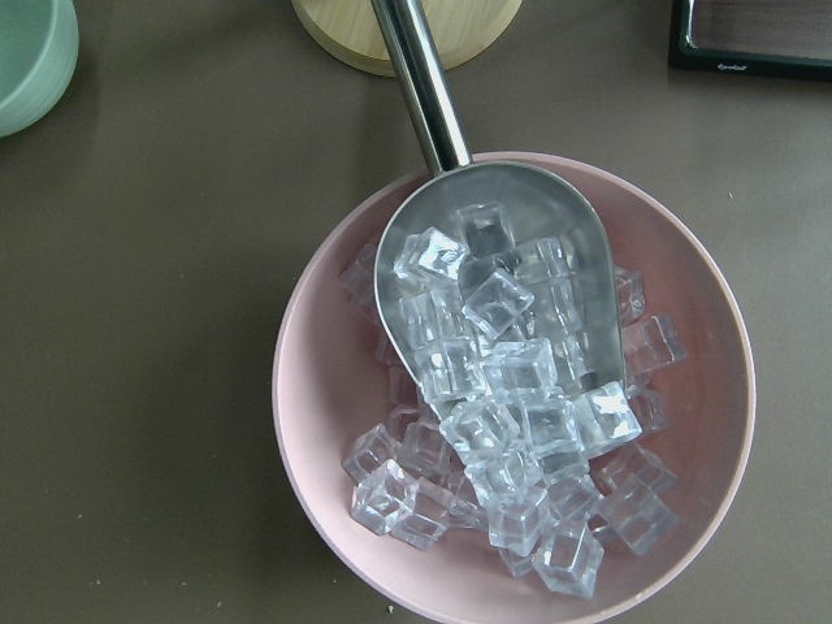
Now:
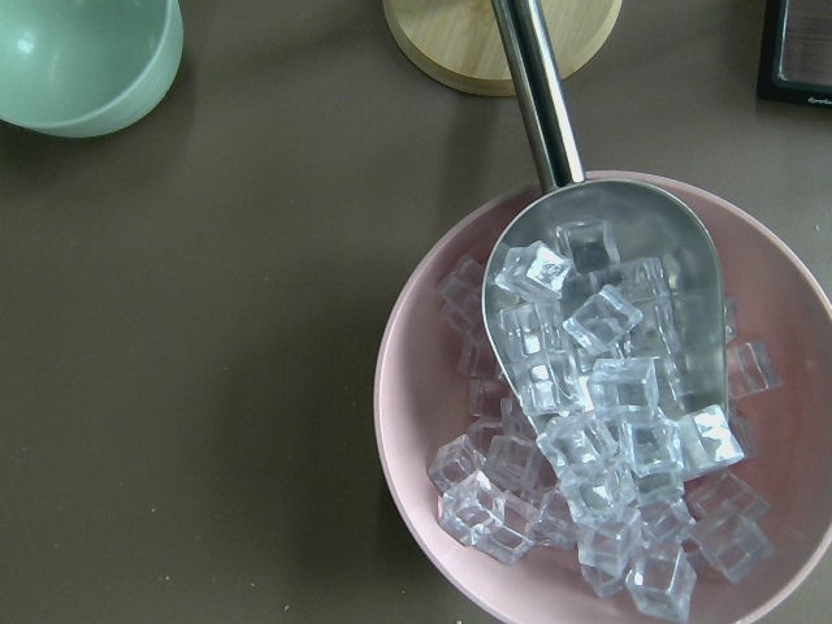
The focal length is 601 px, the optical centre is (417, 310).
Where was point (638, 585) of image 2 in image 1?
[546, 564]
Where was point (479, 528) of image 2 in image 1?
[393, 516]
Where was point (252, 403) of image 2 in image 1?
[175, 403]
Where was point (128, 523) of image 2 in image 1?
[56, 530]
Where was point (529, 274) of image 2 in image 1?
[422, 262]
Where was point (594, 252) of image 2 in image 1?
[490, 235]
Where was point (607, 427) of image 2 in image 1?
[509, 409]
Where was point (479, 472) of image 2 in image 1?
[390, 461]
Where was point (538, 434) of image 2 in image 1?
[442, 421]
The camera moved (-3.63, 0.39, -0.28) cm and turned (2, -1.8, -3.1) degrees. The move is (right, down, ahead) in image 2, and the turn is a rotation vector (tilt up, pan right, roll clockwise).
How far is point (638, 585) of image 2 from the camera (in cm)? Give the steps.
Match in image 1: (546, 564)
Lens distortion: small
Corrected for the turn = (546, 564) rotated by (-2, 1.8, 3.1) degrees = (553, 598)
Parallax in x = 553 - 638 = -85 px
Pixels from centre = 553 - 417 = 136 px
Depth = (focal length * move right - pixels from centre * move ahead) / parallax = (601 * (-3.63) - 136 * (-0.28)) / (-85) = (-2181.63 - (-38.08)) / (-85) = -2143.55 / (-85) = 25.2 cm
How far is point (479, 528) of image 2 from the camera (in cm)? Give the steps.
Match in image 1: (393, 516)
Lens distortion: small
Corrected for the turn = (393, 516) rotated by (-2, 1.8, 3.1) degrees = (400, 538)
Parallax in x = 400 - 479 = -79 px
Pixels from centre = 400 - 417 = -17 px
Depth = (focal length * move right - pixels from centre * move ahead) / parallax = (601 * (-3.63) - (-17) * (-0.28)) / (-79) = (-2181.63 - 4.76) / (-79) = -2186.39 / (-79) = 27.7 cm
